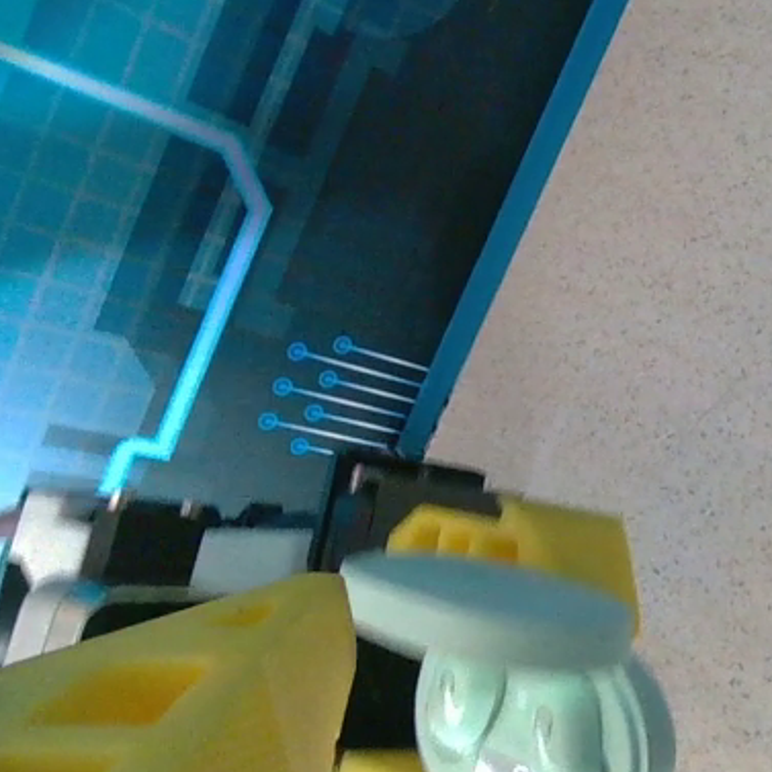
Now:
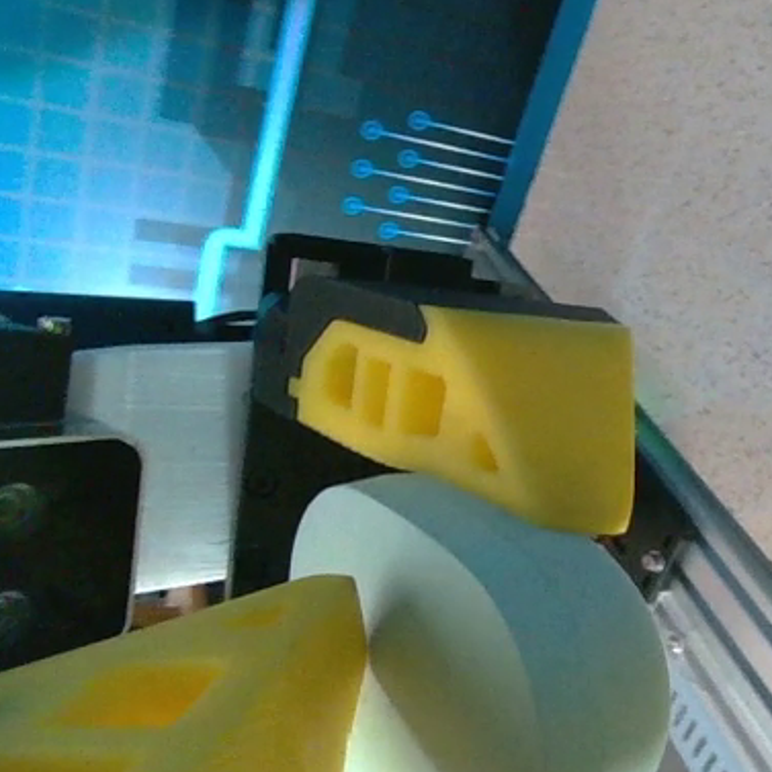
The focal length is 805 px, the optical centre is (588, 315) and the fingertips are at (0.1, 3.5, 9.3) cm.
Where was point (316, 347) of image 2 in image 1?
[401, 524]
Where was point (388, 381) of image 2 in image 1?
[467, 546]
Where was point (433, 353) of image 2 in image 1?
[507, 526]
